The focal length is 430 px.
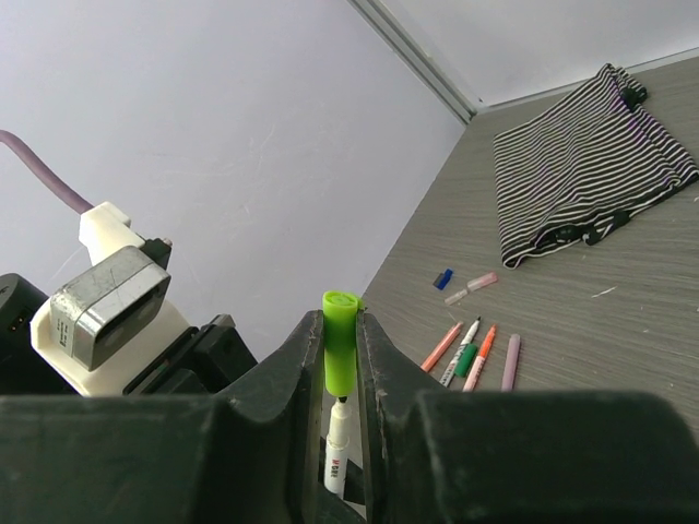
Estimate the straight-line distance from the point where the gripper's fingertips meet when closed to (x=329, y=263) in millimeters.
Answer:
680

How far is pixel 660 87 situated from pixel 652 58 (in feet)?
0.25

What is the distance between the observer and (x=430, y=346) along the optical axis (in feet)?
1.92

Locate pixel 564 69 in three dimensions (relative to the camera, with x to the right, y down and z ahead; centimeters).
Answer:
(35.0, -31.4, 67.3)

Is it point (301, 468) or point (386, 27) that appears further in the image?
point (386, 27)

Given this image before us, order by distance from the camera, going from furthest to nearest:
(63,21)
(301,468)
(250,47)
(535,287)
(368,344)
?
(250,47) > (63,21) > (535,287) > (368,344) > (301,468)

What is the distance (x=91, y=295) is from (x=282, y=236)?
619 millimetres

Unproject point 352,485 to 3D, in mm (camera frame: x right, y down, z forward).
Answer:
(4, 112, 218)

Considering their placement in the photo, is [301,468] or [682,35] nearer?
[301,468]

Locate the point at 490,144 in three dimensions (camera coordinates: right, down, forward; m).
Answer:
(0.259, -0.216, 0.752)

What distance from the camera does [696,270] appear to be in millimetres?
379

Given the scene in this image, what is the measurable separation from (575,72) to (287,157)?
0.49 m

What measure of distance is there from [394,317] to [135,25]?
0.60 m

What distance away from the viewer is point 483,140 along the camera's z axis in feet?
2.56

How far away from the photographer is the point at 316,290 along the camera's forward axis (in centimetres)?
82.5

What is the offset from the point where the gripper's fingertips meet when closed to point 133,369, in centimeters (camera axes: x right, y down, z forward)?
(-9.7, 3.0, 5.1)

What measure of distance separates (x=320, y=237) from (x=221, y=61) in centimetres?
34.4

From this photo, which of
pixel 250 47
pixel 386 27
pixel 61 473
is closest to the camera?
pixel 61 473

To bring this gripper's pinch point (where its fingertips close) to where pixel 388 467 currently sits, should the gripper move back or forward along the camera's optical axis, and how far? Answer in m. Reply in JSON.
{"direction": "back", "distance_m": 0.094}

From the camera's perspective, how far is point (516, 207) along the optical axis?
23.41 inches

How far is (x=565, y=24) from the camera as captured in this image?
608mm

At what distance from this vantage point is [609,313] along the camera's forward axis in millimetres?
418

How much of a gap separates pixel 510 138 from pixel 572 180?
193 mm

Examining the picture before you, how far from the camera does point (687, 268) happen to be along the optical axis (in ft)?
1.27

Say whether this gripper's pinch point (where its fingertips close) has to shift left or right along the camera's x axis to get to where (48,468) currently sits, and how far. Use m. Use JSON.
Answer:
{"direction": "left", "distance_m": 0.019}

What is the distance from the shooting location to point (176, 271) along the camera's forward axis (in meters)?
0.72

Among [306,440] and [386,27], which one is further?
[386,27]
